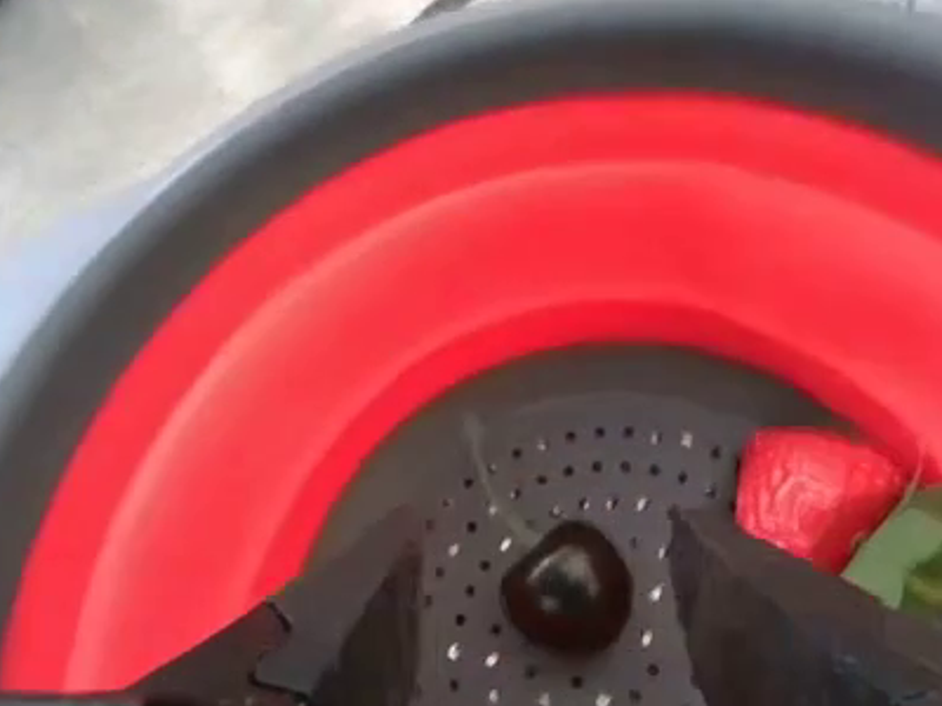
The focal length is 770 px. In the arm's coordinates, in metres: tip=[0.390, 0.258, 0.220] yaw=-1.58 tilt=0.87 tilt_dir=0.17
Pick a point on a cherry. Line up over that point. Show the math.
Cherry: at (566, 589)
Where the gripper would land: (581, 616)
Error right in the picture ≈ -0.003 m
Error up in the picture ≈ 0.006 m
Picture right, in the arm's axes = (cos(yaw), sin(yaw)) = (cos(-1.58), sin(-1.58)) = (-0.009, -1.000)
Picture up, in the arm's axes = (-sin(yaw), cos(yaw)) = (1.000, -0.009)
Move = error right × picture right + error up × picture up = -0.003 × (-0.009, -1.000) + 0.006 × (1.000, -0.009) = (0.006, 0.003) m
Goal = tip + move = (0.390, 0.258) + (0.006, 0.003) = (0.396, 0.261) m
Length of the move = √(0.006² + 0.003²) = 0.007 m
Lined up before the move (within 0.02 m)? 0.007 < 0.02, so yes
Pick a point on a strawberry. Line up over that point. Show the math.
Strawberry: at (820, 493)
Where the gripper would land: (581, 616)
Error right in the picture ≈ 0.044 m
Error up in the picture ≈ 0.015 m
Picture right, in the arm's axes = (cos(yaw), sin(yaw)) = (cos(-1.58), sin(-1.58)) = (-0.009, -1.000)
Picture up, in the arm's axes = (-sin(yaw), cos(yaw)) = (1.000, -0.009)
Move = error right × picture right + error up × picture up = 0.044 × (-0.009, -1.000) + 0.015 × (1.000, -0.009) = (0.015, -0.044) m
Goal = tip + move = (0.390, 0.258) + (0.015, -0.044) = (0.405, 0.214) m
Length of the move = √(0.015² + (-0.044)²) = 0.046 m
Lined up before the move (within 0.02 m)? 0.046 ≥ 0.02, so no
